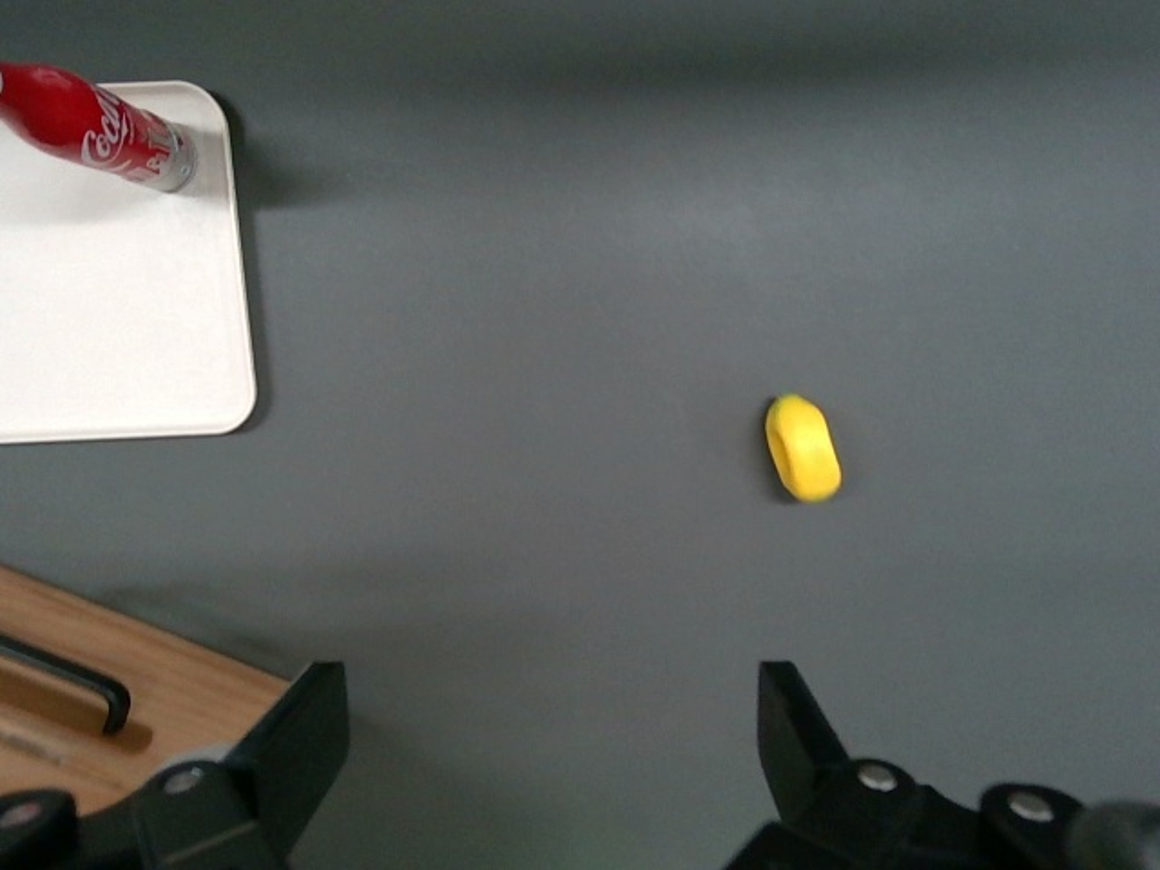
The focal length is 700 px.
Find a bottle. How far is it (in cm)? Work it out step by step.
Position in the image: (96, 129)
Opposite edges: (75, 161), (109, 91)
Span in pixels = √((109 - 75)² + (161 - 91)²) = 78 px
Actual span ≈ 4.8 cm
Distance from the camera = focal length × actual span / span in pixels = 700 × 4.8 / 78 = 43.1 cm
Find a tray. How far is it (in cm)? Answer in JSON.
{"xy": [129, 309], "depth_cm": 54.9}
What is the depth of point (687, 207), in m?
0.547
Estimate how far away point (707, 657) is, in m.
0.599
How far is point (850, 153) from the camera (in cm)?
54.4
